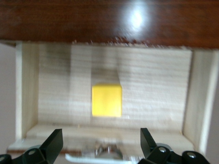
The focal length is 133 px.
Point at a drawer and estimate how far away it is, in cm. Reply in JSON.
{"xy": [27, 102], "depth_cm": 23.5}
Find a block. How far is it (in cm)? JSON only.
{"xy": [107, 100], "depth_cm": 21.6}
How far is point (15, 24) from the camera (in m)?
0.175
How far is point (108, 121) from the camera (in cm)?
27.0
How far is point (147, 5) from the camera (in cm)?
16.9
